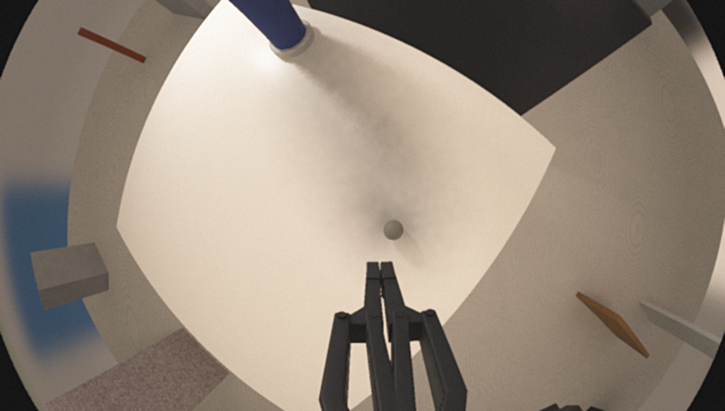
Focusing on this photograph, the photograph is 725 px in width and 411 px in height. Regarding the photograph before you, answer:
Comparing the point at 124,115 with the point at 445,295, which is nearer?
the point at 445,295

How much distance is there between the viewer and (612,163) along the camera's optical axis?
0.84 m

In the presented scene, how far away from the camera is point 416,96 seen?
34.9 cm

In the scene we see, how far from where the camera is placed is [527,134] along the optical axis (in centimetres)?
32.3

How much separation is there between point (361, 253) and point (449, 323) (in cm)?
93.5

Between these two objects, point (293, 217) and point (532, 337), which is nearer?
point (293, 217)

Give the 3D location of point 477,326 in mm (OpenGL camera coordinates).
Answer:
(584, -614, -1007)

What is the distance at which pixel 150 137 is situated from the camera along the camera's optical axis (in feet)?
1.46

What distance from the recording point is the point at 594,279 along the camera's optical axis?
884 millimetres

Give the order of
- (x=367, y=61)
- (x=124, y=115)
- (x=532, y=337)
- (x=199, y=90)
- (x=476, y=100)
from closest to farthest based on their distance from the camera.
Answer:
(x=476, y=100) → (x=367, y=61) → (x=199, y=90) → (x=532, y=337) → (x=124, y=115)

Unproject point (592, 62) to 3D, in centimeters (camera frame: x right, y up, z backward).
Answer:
(46.4, 28.9, -25.5)

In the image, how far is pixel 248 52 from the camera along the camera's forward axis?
392 mm

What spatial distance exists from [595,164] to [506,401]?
155.0 cm

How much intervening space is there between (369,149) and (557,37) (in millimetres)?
466

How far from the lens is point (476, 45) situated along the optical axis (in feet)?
1.60

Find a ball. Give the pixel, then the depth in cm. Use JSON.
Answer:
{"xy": [393, 229], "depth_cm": 33.2}

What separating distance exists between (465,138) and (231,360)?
67.7 centimetres

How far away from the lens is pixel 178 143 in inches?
16.76
